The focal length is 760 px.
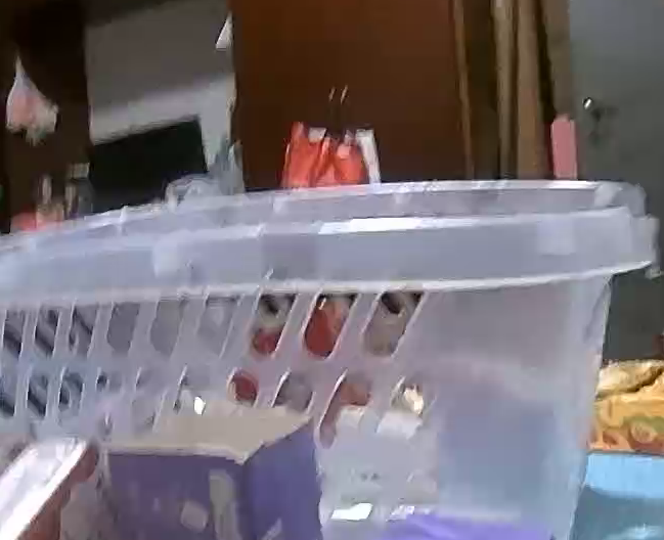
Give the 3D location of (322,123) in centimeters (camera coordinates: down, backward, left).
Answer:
(-49.3, -253.8, 4.0)

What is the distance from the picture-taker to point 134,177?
3161mm

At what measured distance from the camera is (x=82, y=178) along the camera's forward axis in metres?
3.344

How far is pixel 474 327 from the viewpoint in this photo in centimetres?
18.4

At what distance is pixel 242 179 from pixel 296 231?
262.5 centimetres

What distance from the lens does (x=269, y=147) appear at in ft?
8.625

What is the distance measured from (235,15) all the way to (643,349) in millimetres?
1849

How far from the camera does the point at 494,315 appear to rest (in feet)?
0.599

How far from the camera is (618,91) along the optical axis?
245.4 centimetres

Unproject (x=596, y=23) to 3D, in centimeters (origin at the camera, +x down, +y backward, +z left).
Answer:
(-89.0, -244.4, -86.3)

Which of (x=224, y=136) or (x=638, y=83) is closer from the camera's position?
(x=638, y=83)

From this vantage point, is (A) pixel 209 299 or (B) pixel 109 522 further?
(A) pixel 209 299

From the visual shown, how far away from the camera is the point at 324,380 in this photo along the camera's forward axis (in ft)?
0.640

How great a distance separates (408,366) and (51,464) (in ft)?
0.301

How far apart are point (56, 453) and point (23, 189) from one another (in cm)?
331.8

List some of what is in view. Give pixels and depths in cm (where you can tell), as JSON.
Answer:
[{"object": "open purple carton", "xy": [227, 519], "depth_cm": 16.0}, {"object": "clear perforated basket", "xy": [266, 253]}]

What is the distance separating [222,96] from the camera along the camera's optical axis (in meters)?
3.182

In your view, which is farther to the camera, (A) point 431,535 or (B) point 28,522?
(B) point 28,522
